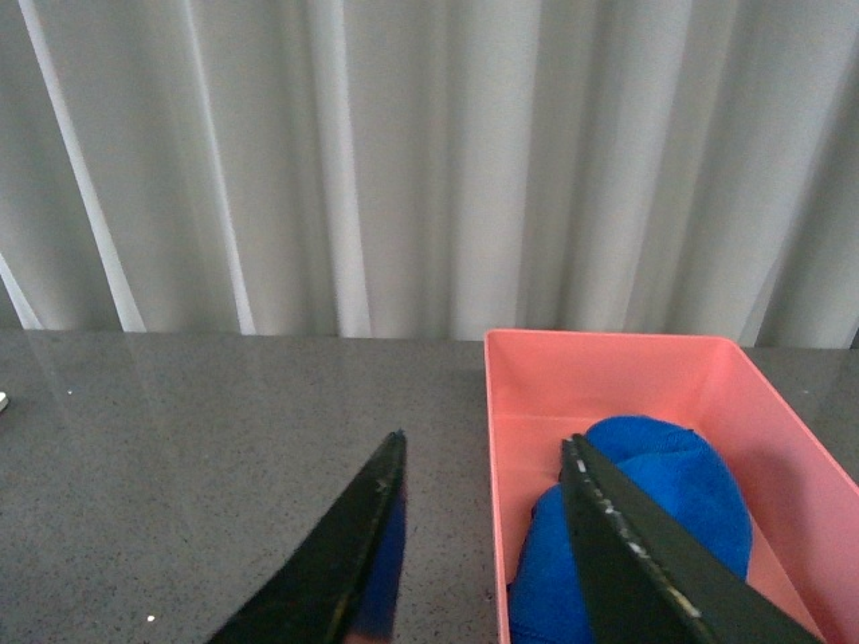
In the gripper's own frame, what is the left/right and up/down move toward the blue fluffy towel located at (x=669, y=462)? Use m. Digits only. Use signs: + is right and up.
(0.165, -0.208)
Along the approach vector, what's the offset from the TCP to the blue fluffy towel located at (x=669, y=462)? Use m. Digits only.
0.211
